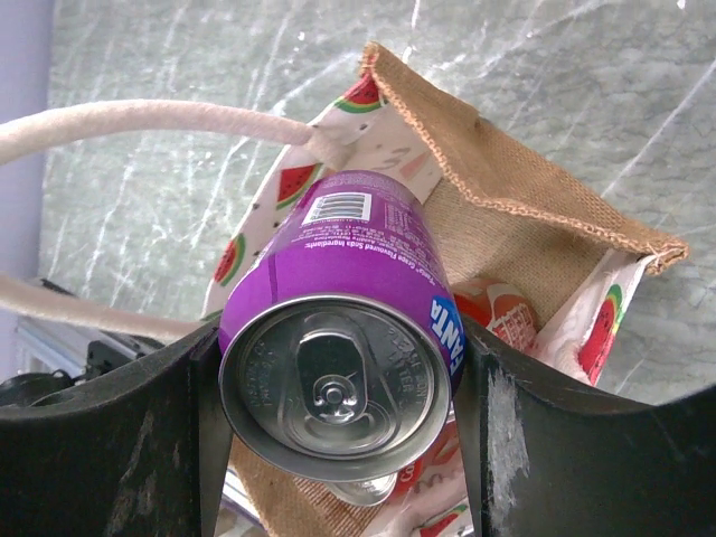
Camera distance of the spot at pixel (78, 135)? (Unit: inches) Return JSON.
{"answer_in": 5.2}

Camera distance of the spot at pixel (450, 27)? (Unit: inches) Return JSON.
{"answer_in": 11.9}

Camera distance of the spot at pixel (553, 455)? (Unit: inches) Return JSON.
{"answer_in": 2.5}

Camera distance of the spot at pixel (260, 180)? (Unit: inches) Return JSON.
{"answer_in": 15.5}

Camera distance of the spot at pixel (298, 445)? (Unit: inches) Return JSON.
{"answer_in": 4.4}

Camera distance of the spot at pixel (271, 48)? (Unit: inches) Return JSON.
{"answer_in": 14.9}

